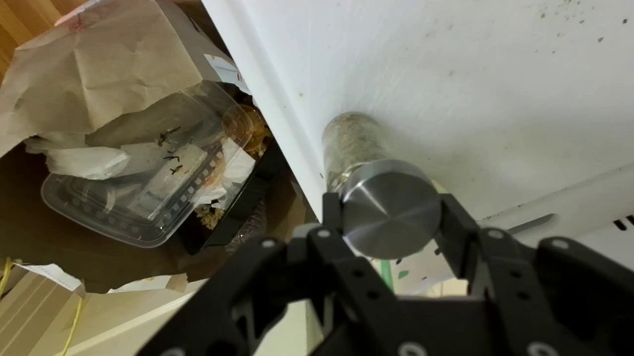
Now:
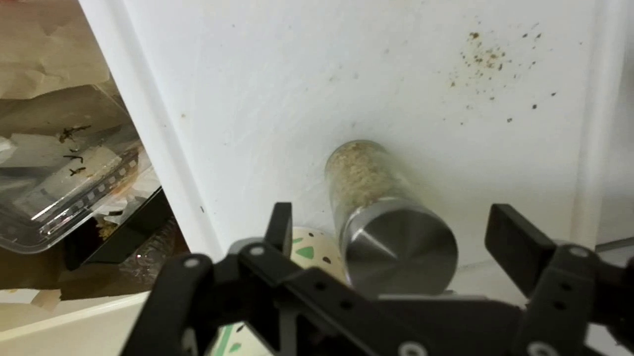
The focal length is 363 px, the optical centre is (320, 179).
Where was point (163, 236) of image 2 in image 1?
[257, 214]
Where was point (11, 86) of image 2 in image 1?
[125, 102]
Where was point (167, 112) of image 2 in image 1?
[287, 94]
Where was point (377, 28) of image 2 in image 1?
out of view
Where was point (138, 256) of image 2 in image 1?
[241, 235]
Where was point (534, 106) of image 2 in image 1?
[624, 20]
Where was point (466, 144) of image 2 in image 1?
[559, 71]
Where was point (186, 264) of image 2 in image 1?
on the gripper
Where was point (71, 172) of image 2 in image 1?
[172, 171]
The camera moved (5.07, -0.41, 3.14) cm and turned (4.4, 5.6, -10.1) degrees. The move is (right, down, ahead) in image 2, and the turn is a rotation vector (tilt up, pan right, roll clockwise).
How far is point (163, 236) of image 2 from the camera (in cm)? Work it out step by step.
In image 1: (257, 214)
Lens distortion: small
Corrected for the turn = (257, 214) rotated by (-4.4, -5.6, 10.1) degrees = (211, 228)
Shift in x = 211 - 163 = 48 px
Pixels from centre = 211 - 320 = -109 px
Depth = (focal length * move right - pixels from centre * move ahead) / shift = (363 * 5.07 - (-109) * 3.14) / 48 = (1840.41 - (-342.26)) / 48 = 2182.67 / 48 = 45.5 cm
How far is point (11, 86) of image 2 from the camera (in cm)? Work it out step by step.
In image 1: (125, 102)
Lens distortion: small
Corrected for the turn = (125, 102) rotated by (-4.4, -5.6, 10.1) degrees = (96, 90)
Shift in x = 96 - 11 = 85 px
Pixels from centre = 96 - 320 = -224 px
Depth = (focal length * move right - pixels from centre * move ahead) / shift = (363 * 5.07 - (-224) * 3.14) / 85 = (1840.41 - (-703.36)) / 85 = 2543.77 / 85 = 29.9 cm
